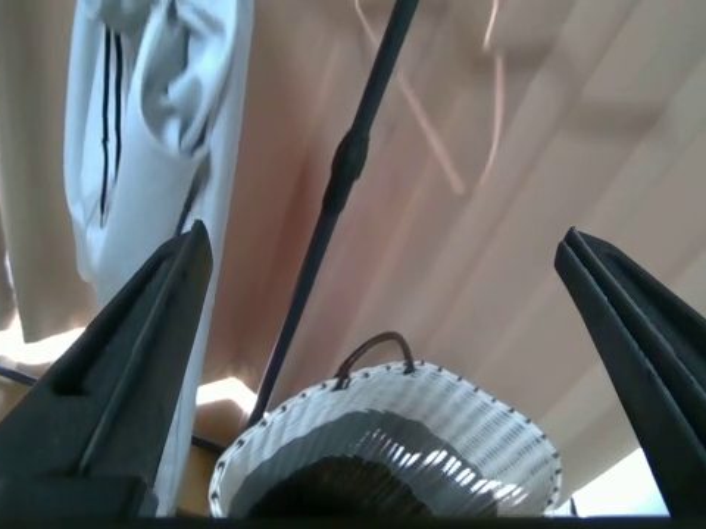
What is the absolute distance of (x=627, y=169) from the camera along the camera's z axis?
0.672 m

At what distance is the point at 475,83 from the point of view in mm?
626

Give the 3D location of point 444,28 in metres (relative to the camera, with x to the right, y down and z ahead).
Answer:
(0.114, -0.291, 0.585)

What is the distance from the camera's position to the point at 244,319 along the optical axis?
1.014 meters

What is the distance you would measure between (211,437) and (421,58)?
885 millimetres

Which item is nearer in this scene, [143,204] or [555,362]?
[143,204]

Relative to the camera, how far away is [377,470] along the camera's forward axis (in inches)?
38.56

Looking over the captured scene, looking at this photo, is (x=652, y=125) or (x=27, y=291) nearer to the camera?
(x=652, y=125)

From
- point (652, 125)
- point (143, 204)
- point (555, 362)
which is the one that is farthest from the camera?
point (555, 362)

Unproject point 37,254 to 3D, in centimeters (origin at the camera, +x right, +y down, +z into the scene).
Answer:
(-62.8, -1.9, 93.7)

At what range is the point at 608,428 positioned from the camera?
1.047 m

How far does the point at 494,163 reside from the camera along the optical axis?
0.688m

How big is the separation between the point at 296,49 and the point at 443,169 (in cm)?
26.8

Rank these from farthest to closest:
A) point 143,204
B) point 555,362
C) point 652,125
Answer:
point 555,362 > point 652,125 > point 143,204

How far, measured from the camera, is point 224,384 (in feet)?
3.762

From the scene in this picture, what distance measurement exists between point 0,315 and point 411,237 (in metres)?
0.936

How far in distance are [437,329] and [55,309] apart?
2.746 feet

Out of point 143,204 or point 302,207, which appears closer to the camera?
point 143,204

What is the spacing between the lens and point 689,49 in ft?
1.855

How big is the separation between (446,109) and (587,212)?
274 mm

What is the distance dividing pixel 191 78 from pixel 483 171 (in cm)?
50.1

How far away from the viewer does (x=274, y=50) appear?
657mm

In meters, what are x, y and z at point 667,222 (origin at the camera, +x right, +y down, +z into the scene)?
(0.475, -0.063, 0.711)
